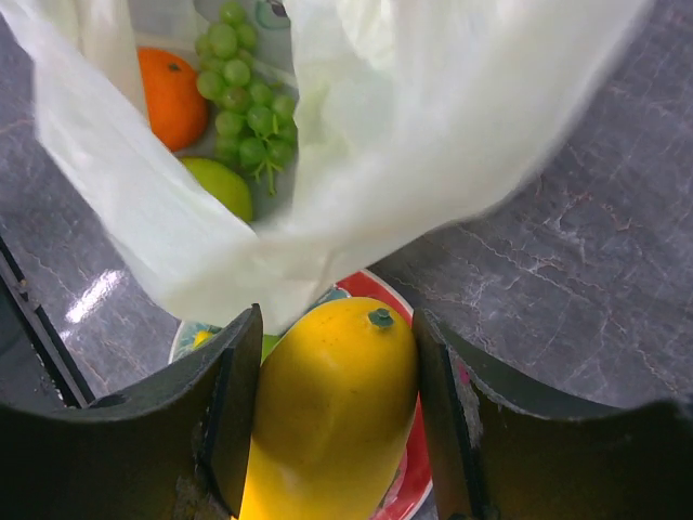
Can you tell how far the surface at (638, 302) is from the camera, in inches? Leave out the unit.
10
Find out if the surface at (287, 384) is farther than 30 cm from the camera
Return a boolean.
False
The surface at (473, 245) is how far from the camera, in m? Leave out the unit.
0.29
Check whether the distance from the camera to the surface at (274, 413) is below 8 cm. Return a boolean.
False
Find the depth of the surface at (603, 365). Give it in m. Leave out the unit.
0.26
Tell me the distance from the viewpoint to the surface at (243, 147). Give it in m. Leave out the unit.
0.32
